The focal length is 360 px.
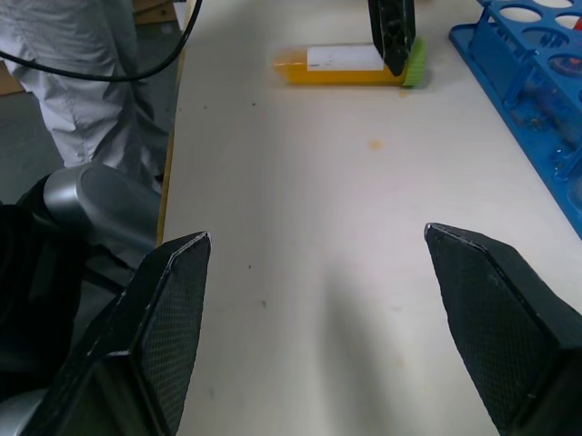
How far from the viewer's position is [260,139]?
24.5 centimetres

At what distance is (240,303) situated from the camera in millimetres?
175

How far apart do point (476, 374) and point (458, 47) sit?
0.307 m

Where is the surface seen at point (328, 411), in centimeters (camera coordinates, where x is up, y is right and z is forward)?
(-8.0, 1.7, 14.6)

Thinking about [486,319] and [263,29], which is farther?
[263,29]

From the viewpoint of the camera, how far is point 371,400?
5.80 inches

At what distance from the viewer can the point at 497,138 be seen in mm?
243

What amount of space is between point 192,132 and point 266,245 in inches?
4.34

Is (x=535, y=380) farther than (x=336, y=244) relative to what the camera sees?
No

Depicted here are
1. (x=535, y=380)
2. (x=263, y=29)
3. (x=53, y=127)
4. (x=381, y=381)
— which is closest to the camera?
(x=535, y=380)

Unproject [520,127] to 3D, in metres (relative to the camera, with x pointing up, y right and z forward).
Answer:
(0.060, 0.157, 0.239)

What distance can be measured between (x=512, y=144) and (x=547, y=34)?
3.35 inches

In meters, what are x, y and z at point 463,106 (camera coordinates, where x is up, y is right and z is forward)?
(0.081, 0.130, 0.262)

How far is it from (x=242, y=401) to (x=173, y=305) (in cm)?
9.8

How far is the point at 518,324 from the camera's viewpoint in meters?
0.063

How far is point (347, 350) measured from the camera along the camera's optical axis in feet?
0.525

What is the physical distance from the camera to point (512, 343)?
0.065 metres

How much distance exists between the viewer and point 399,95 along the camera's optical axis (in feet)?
0.880

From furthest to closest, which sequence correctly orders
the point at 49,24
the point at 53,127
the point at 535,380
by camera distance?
the point at 53,127 → the point at 49,24 → the point at 535,380

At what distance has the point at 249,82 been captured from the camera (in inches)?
11.19

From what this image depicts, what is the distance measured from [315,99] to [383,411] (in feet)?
0.682

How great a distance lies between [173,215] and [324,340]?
111mm
